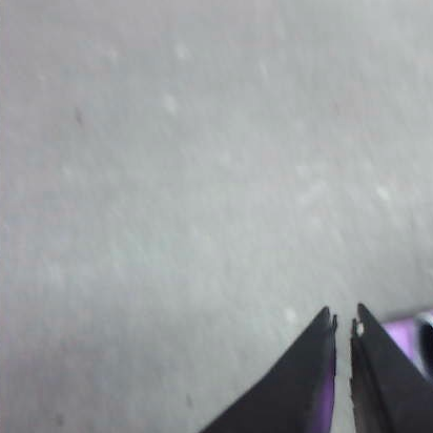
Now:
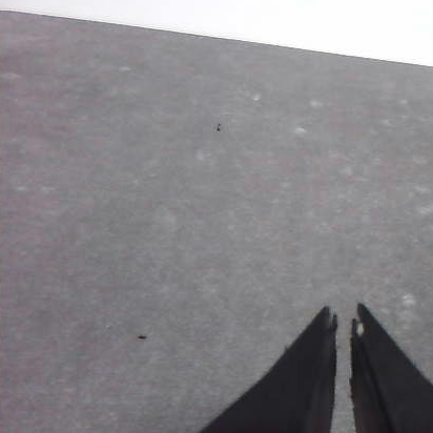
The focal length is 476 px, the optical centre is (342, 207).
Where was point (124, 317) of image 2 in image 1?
[39, 399]
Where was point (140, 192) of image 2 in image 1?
[13, 238]
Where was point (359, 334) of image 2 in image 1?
on the gripper
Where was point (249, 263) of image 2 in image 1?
[143, 306]
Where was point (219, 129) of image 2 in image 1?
[78, 118]
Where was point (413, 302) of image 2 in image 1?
[295, 314]
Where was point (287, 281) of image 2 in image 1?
[181, 319]
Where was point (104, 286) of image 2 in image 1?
[11, 368]
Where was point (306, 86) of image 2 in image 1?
[168, 21]
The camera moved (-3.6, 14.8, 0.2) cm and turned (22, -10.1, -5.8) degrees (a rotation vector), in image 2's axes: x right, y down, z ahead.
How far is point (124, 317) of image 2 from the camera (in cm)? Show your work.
In image 1: (39, 399)
Lens distortion: small
Without the rotation = (39, 399) rotated by (-22, 10.1, 5.8) degrees = (60, 589)
Parallax in y = 589 − 317 = 272 px
Pixels from centre = 589 − 207 = 382 px
Depth = (focal length × move down − pixels from centre × move ahead) ÷ parallax = (476 × 14.8 − 382 × 0.2) ÷ 272 = (7044.8 − 76.4) ÷ 272 = 6968.4 ÷ 272 = 25.6 cm
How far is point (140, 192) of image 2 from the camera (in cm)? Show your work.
In image 1: (13, 238)
Lens distortion: small
Without the rotation = (13, 238) rotated by (-22, 10.1, 5.8) degrees = (93, 392)
Parallax in y = 392 − 192 = 200 px
Pixels from centre = 392 − 207 = 185 px
Depth = (focal length × move down − pixels from centre × move ahead) ÷ parallax = (476 × 14.8 − 185 × 0.2) ÷ 200 = (7044.8 − 37) ÷ 200 = 7007.8 ÷ 200 = 35.0 cm
